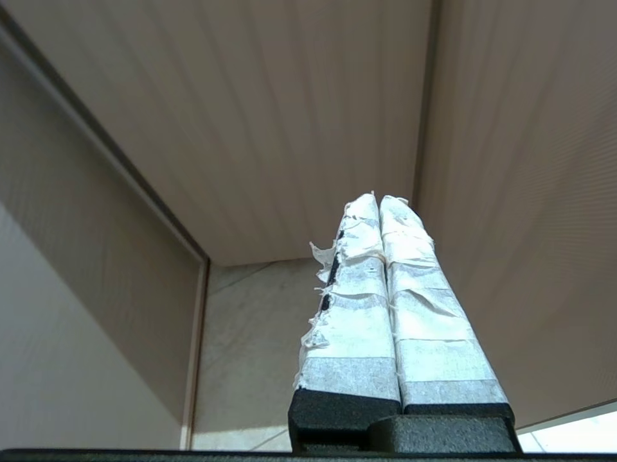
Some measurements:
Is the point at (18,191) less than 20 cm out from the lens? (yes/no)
No.
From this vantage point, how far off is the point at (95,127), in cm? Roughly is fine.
Approx. 60 cm.
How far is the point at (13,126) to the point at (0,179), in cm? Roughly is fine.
Approx. 7 cm.
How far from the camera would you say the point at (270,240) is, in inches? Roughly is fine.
Approx. 33 in.
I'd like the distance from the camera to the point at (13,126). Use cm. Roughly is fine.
Approx. 47 cm.
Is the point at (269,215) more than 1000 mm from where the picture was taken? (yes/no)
No.
